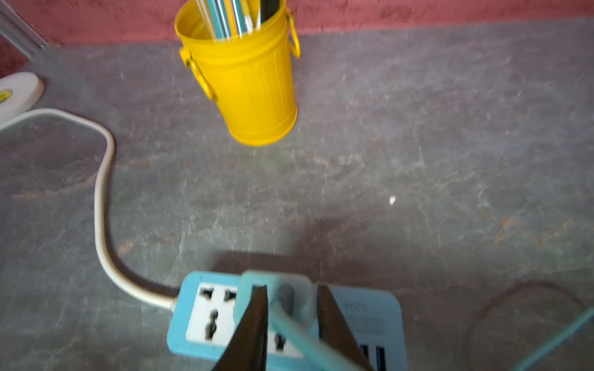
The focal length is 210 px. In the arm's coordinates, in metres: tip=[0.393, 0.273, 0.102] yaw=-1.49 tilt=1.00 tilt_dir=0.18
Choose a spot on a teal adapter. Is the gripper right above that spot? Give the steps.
Teal adapter: pixel (276, 282)
Spot straight below the gripper: (311, 305)
Gap right in the image ≈ -0.011 m
Gap up in the image ≈ 0.008 m
Image right, in the arm's axes = (cos(yaw), sin(yaw)) = (cos(-1.49), sin(-1.49)) = (0.081, -0.997)
Image up, in the arm's axes = (-sin(yaw), cos(yaw)) = (0.997, 0.081)
Move = gap right × image right + gap up × image up = -0.011 × (0.081, -0.997) + 0.008 × (0.997, 0.081) = (0.007, 0.012) m
New position = tip + move = (0.393, 0.273) + (0.007, 0.012) = (0.400, 0.285) m
Length of the move = √(0.007² + 0.012²) = 0.014 m
Lined up (within 0.02 m)? 0.014 < 0.02, so yes
